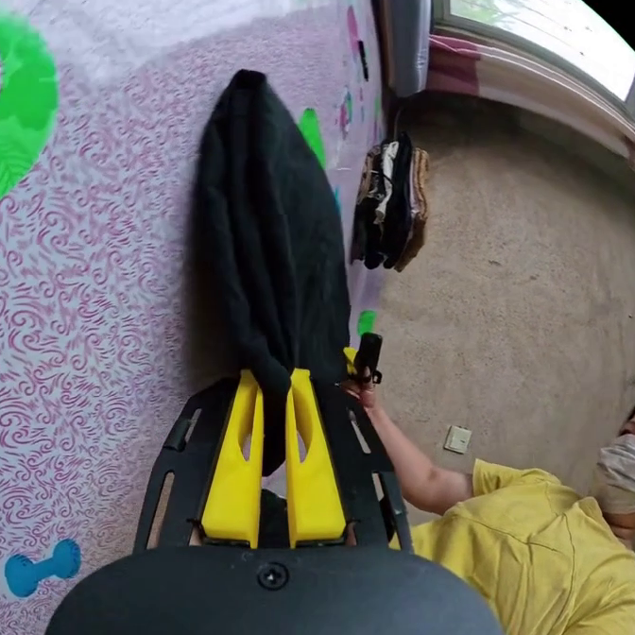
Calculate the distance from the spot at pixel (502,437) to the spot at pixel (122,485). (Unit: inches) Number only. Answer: 52.5
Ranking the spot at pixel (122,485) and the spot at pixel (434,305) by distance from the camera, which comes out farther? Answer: spot at pixel (434,305)
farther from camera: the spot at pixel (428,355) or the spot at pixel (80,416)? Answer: spot at pixel (428,355)
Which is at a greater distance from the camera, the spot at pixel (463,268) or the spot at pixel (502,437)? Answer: spot at pixel (463,268)
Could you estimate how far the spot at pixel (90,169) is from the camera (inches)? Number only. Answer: 2.6
